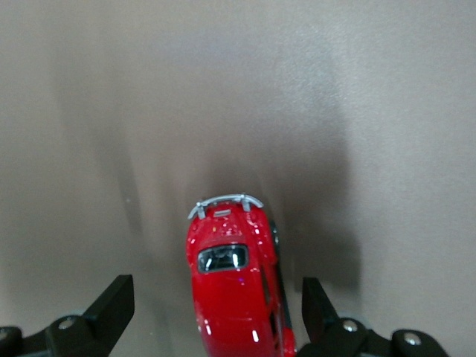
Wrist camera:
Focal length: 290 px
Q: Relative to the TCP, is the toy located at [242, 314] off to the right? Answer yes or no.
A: Yes.
